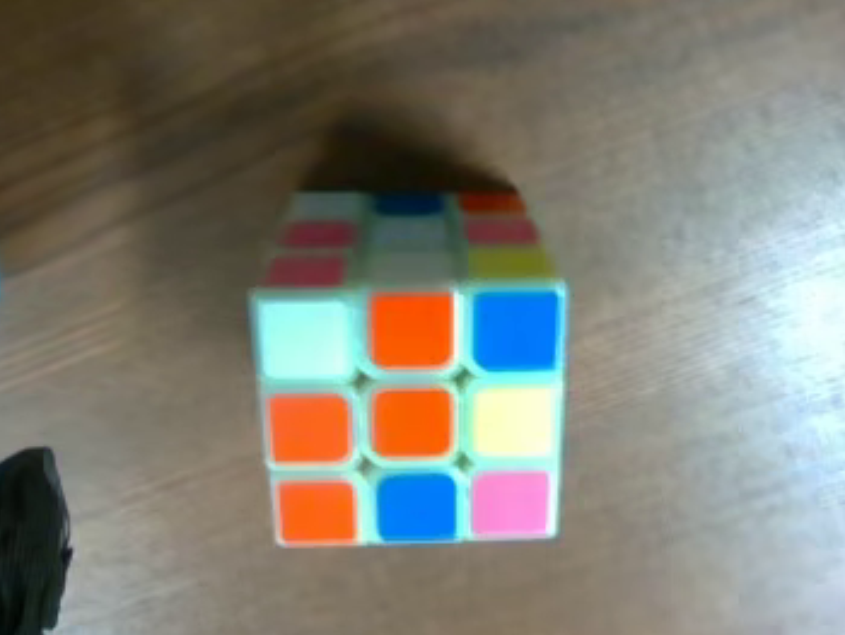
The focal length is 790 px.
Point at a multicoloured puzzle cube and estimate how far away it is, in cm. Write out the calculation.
Pixel: (411, 295)
Opposite edges: (259, 369), (563, 369)
Size in the image = 563 - 259 = 304 px
Physical size ~ 5.5 cm
Distance from the camera = focal length * physical size / size in the image = 790 * 5.5 / 304 = 14.3 cm
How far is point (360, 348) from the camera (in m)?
0.14
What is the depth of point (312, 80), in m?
0.18
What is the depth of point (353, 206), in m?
0.18
